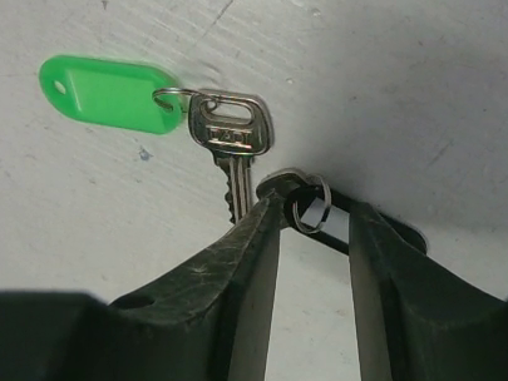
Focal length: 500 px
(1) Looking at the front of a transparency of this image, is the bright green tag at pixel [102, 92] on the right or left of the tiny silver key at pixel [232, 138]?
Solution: left
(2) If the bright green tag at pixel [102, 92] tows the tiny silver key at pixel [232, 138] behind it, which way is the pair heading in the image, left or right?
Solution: left
